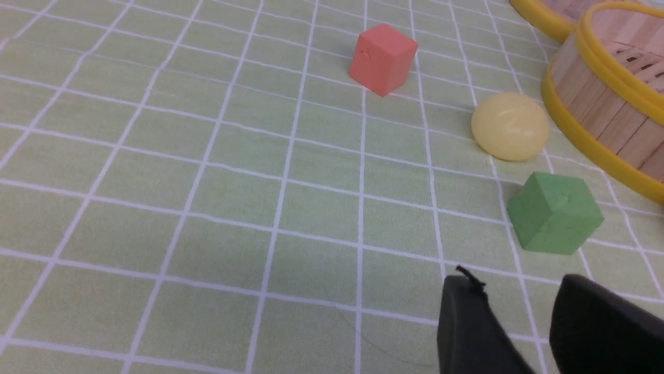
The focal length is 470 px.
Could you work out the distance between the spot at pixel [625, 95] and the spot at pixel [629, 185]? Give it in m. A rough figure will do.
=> 0.07 m
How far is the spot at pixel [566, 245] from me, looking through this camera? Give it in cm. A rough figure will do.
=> 29 cm
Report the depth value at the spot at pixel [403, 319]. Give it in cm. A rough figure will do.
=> 24 cm
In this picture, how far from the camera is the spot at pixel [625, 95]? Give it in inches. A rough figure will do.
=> 13 in
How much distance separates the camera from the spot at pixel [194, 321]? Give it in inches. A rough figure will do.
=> 8 in
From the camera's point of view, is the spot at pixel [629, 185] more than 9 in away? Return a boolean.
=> true
